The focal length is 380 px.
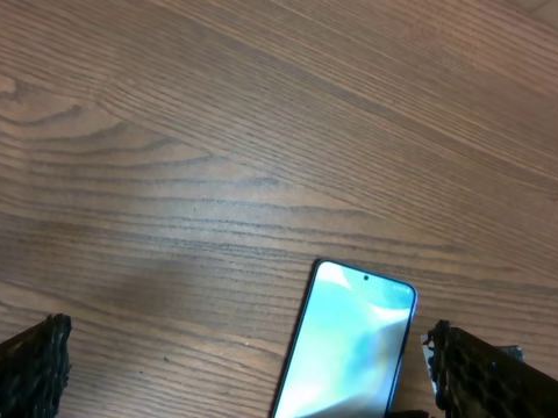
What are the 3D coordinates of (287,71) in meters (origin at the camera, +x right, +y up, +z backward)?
(0.006, 0.109, -0.299)

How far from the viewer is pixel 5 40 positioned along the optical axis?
23.0 centimetres

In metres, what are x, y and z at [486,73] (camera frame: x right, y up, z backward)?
(0.200, 0.131, -0.376)

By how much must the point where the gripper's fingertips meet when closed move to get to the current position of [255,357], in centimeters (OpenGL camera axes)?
(-1.1, -7.5, -18.1)

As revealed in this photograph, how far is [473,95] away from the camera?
1.207 feet

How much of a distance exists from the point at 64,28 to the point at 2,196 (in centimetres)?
11.9

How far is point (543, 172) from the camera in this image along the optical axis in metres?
0.394

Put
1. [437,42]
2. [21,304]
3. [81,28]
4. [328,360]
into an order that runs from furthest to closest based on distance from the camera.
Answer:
[437,42]
[328,360]
[81,28]
[21,304]

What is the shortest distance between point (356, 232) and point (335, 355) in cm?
9.8

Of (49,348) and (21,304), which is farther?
(21,304)

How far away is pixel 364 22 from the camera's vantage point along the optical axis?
12.93 inches

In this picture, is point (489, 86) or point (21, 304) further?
point (489, 86)

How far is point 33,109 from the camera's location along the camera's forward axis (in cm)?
23.3

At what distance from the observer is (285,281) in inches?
11.34

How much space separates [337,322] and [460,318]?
0.129 m

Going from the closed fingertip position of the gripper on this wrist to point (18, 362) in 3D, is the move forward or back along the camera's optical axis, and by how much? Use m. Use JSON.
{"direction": "back", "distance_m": 0.022}

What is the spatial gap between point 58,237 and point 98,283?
3.9 cm

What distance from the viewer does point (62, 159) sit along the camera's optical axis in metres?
0.237

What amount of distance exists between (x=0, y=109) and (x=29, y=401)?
0.716ft

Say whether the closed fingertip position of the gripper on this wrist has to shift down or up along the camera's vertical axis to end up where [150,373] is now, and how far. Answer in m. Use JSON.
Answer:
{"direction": "down", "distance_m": 0.077}

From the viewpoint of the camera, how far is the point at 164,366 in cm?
25.3

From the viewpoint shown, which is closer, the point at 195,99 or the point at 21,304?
the point at 21,304

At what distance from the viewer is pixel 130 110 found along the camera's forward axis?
0.255 metres

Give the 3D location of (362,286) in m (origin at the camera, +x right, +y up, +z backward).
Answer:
(0.065, -0.061, -0.301)

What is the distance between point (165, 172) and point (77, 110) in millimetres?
70

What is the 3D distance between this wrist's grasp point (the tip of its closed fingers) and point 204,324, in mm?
182

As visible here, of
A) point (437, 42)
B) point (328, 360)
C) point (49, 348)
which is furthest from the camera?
point (437, 42)
